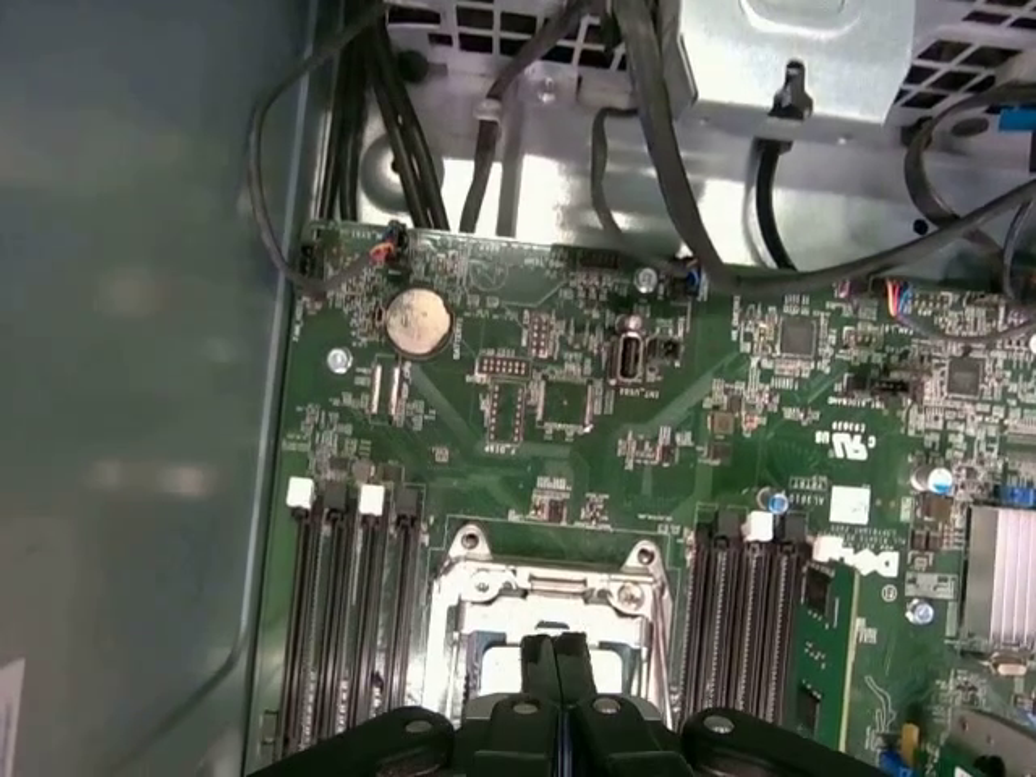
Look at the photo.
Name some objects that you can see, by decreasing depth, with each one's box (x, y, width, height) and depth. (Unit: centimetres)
- black cable: [591, 107, 97, 171], 22.4 cm
- black cable: [754, 139, 41, 131], 22.0 cm
- black cable: [337, 45, 30, 175], 22.0 cm
- black cable: [372, 23, 78, 207], 21.5 cm
- black RAM slot: [727, 542, 40, 167], 20.4 cm
- black RAM slot: [754, 544, 51, 180], 20.2 cm
- blue capacitor: [767, 492, 23, 23], 20.1 cm
- black cable: [903, 83, 133, 174], 20.1 cm
- green motherboard: [249, 231, 787, 543], 20.0 cm
- silver heat sink: [962, 507, 74, 144], 20.0 cm
- black RAM slot: [384, 515, 35, 194], 19.9 cm
- black RAM slot: [345, 515, 42, 212], 19.8 cm
- black RAM slot: [314, 510, 42, 230], 19.7 cm
- black cable: [460, 0, 132, 233], 19.5 cm
- black RAM slot: [275, 505, 47, 253], 19.5 cm
- black cable: [614, 0, 422, 296], 13.8 cm
- silver heat sink: [662, 0, 254, 141], 12.7 cm

